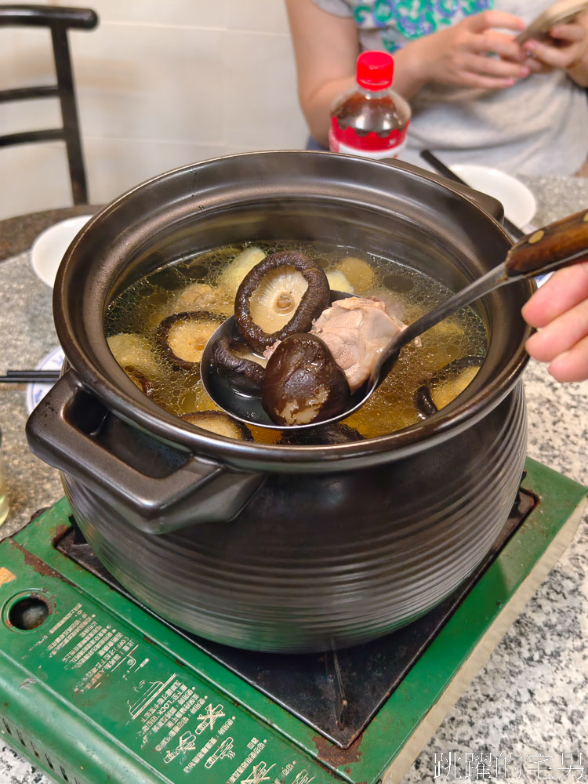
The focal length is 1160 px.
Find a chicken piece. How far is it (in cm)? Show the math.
Pixel: (357, 335)
Endpoints: (353, 391), (357, 297)
Apparent size = sqrt((357 - 353)**2 + (391 - 297)**2) = 94 px
Actual size ~ 5.1 cm
Distance = focal length * actual size / apparent size = 1160 * 5.1 / 94 = 62.9 cm
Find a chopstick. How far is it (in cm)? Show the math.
Pixel: (462, 182)
Endpoints: (421, 150), (522, 237)
Apparent size = sqrt((522 - 421)**2 + (237 - 150)**2) = 133 px
Actual size ~ 10.4 cm
Distance = focal length * actual size / apparent size = 1160 * 10.4 / 133 = 90.7 cm
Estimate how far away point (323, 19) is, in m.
1.179
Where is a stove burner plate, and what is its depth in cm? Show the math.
Pixel: (327, 674)
Endpoints: (56, 545), (421, 651)
Apparent size = sqrt((421 - 56)**2 + (651 - 545)**2) = 380 px
Actual size ~ 20.8 cm
Distance = focal length * actual size / apparent size = 1160 * 20.8 / 380 = 63.5 cm
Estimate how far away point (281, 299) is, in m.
0.673
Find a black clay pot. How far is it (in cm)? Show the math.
Pixel: (282, 497)
Endpoints: (274, 152), (294, 650)
Apparent size = sqrt((294 - 274)**2 + (650 - 152)**2) = 498 px
Actual size ~ 24.6 cm
Distance = focal length * actual size / apparent size = 1160 * 24.6 / 498 = 57.3 cm
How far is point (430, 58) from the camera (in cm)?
109.5
